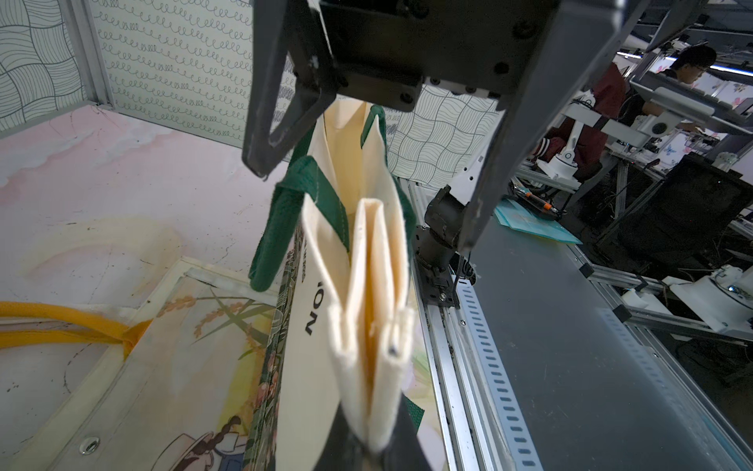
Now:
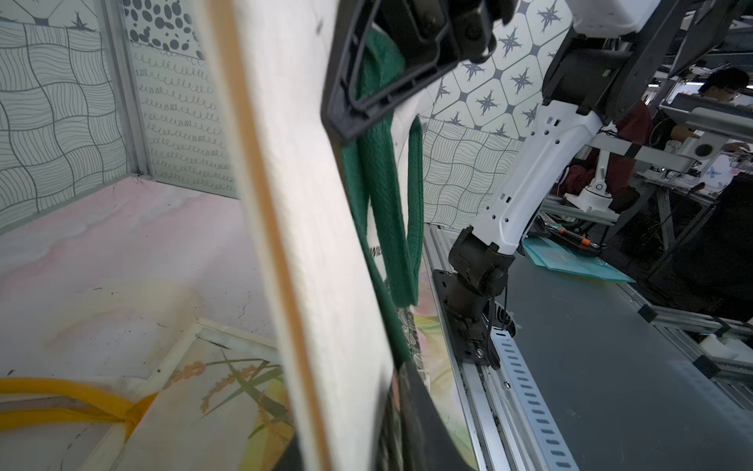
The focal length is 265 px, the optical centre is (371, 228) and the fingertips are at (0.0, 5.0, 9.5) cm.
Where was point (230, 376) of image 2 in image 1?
[219, 310]
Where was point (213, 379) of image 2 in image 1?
[204, 311]
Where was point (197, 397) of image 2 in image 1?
[190, 325]
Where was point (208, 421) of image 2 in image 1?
[202, 345]
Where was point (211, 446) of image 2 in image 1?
[206, 365]
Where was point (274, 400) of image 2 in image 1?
[260, 331]
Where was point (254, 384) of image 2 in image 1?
[242, 317]
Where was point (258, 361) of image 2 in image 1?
[244, 299]
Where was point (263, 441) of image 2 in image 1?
[252, 362]
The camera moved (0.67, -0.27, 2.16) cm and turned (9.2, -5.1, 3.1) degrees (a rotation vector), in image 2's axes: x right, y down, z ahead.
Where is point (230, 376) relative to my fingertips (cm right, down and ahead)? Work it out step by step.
Same point in image 1: (219, 310)
Lens distortion: small, but non-square pixels can throw off triangulation
Estimated depth ≈ 28.5 cm
Right of the camera ≈ -15.2 cm
Down from the camera ≈ 14.9 cm
Offset = (right, down, depth) - fingertips = (-15.2, 14.9, 28.5) - (0.0, 5.0, 9.5) = (-15.2, 9.9, 19.0) cm
Between the fingers? no
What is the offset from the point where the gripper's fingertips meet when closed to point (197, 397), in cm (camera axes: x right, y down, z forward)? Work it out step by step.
Same point in image 1: (190, 325)
Lens distortion: small
With the camera's turn undone = (190, 325) rotated by (-9.2, 5.1, -3.1) degrees = (217, 379)
Disparity in x = 217 - 197 = 20 px
Pixels from centre = 217 - 371 = -154 px
Depth = (focal length × move right - pixels from centre × move ahead) / disparity = (265 × 0.67 - (-154) × 2.16) / 20 = (177.55 - (-332.64)) / 20 = 510.19 / 20 = 25.5 cm
Right of the camera ≈ -16.7 cm
Down from the camera ≈ 15.2 cm
Offset = (right, down, depth) - fingertips = (-16.7, 15.2, 25.5) - (0.0, 5.0, 9.5) = (-16.7, 10.2, 16.0) cm
Between the fingers? no
